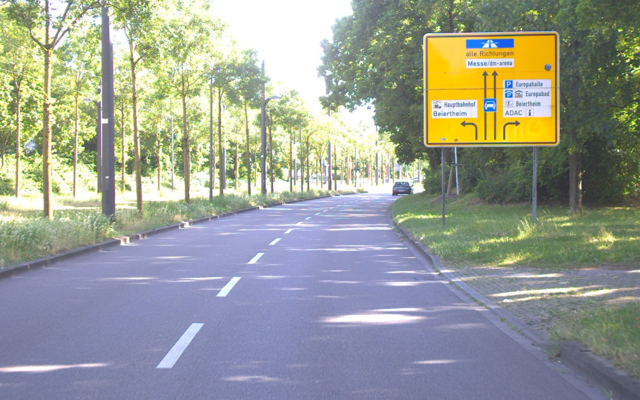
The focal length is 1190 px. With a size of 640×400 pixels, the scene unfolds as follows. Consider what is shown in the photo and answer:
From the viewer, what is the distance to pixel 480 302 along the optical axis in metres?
15.3

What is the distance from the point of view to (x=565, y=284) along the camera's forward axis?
17.1 metres

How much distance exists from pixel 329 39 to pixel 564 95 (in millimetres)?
38454

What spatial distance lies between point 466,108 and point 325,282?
47.1 feet

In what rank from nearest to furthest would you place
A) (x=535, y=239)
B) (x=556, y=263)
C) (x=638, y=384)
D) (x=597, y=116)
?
(x=638, y=384), (x=556, y=263), (x=535, y=239), (x=597, y=116)

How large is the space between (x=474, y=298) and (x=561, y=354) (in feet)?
18.5

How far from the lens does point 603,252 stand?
21.1m

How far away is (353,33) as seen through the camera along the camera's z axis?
6481 cm

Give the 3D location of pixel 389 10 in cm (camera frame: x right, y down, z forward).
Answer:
(328, -881, 5577)

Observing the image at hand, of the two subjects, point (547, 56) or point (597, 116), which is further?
point (597, 116)

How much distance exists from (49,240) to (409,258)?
22.4ft

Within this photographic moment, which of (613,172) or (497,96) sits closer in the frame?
(497,96)

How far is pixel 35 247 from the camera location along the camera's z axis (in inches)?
789

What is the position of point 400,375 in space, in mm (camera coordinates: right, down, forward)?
(643, 1385, 9486)

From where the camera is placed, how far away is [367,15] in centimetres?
5752

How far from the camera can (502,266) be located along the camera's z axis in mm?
20653

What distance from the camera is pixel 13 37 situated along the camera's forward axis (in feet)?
183

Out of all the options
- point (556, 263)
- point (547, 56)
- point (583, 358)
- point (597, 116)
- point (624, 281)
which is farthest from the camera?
point (597, 116)

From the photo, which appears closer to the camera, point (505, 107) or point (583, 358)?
point (583, 358)

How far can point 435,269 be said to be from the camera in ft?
67.5

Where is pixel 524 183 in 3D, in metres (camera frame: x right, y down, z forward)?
(7.10, -0.56, 41.34)

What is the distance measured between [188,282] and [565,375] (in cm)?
874

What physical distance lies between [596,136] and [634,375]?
102 ft
